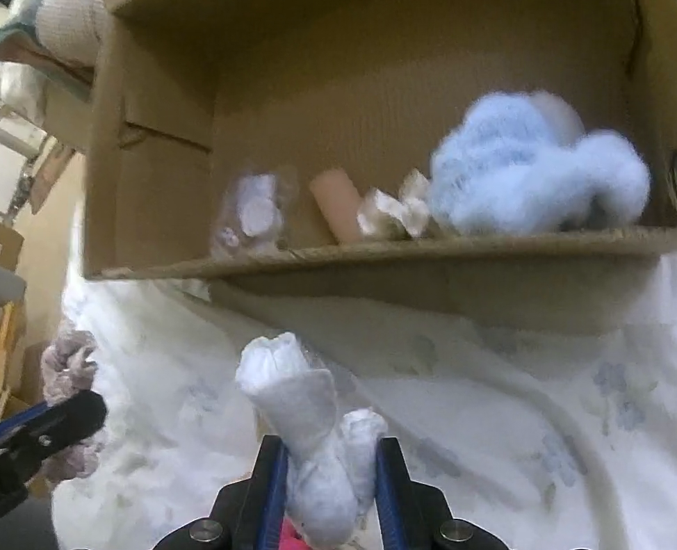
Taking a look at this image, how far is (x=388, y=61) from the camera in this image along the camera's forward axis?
236mm

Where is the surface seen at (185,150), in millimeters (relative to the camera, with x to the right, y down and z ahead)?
(-104, -89, 276)

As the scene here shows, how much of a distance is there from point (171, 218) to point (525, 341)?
0.22 meters

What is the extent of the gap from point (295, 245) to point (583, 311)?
16.1cm

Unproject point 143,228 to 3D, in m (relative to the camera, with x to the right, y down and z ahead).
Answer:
(-0.117, -0.031, 0.241)

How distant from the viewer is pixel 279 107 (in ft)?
0.90

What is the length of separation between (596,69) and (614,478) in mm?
199

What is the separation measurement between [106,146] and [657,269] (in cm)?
29.9

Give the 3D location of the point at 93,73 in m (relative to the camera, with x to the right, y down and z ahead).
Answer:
(-0.348, -0.309, 0.501)

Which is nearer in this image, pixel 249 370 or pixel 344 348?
pixel 249 370

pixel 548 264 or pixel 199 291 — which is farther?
pixel 199 291

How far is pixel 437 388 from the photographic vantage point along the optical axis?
0.610 feet

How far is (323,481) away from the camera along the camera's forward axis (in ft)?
0.34

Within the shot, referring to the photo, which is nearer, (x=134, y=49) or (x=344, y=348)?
(x=344, y=348)

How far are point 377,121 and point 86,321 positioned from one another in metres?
0.29

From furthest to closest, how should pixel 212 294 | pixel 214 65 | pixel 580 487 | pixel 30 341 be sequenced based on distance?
pixel 30 341, pixel 214 65, pixel 212 294, pixel 580 487

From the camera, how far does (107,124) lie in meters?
0.22

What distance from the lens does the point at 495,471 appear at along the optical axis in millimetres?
160

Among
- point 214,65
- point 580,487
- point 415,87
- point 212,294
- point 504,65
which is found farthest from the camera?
point 214,65

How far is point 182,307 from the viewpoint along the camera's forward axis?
275 millimetres

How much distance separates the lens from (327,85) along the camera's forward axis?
0.26 meters

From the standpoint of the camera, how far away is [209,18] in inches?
9.68

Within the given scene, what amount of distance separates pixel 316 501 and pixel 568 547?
11.7 centimetres
